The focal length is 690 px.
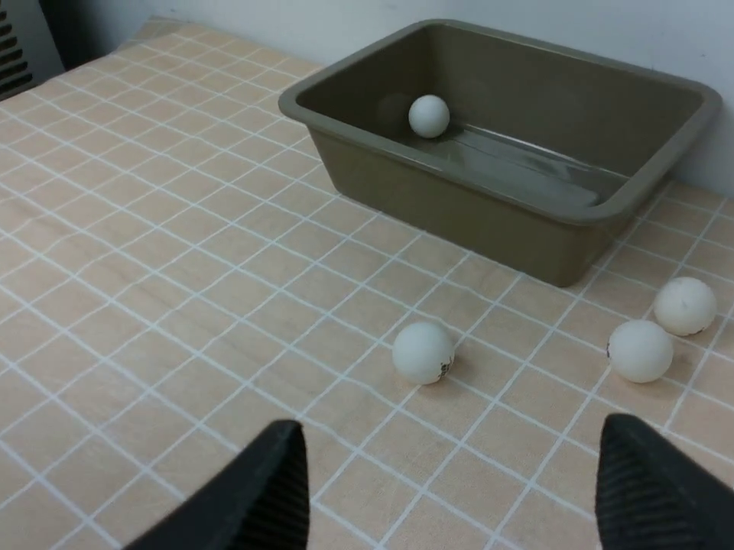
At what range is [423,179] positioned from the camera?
0.512m

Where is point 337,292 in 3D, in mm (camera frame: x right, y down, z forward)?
(-22, 13, 525)

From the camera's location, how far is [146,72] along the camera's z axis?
841 millimetres

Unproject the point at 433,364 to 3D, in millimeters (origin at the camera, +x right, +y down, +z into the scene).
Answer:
(41, 56, 428)

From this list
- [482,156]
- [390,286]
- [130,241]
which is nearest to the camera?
[390,286]

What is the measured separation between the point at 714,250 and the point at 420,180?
0.238 metres

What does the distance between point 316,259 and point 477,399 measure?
188 millimetres

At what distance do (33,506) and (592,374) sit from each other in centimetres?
34.2

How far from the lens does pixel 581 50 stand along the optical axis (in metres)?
0.607

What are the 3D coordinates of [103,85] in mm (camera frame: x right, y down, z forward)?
(-296, -215, 822)

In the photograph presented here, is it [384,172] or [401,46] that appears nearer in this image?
[384,172]

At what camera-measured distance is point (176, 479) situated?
1.354 feet

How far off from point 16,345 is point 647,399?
0.429m

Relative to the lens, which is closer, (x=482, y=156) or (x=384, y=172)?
(x=384, y=172)

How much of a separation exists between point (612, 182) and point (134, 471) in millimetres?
445

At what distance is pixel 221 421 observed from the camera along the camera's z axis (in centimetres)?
44.2

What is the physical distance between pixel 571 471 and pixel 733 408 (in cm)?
11.5

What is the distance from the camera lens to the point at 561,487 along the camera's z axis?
1.254 ft

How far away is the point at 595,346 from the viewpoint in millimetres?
461

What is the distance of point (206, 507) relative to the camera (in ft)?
0.288

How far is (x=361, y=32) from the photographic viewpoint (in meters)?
0.774

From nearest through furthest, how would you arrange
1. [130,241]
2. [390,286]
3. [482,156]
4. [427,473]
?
1. [427,473]
2. [390,286]
3. [130,241]
4. [482,156]

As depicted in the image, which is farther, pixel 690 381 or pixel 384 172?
pixel 384 172
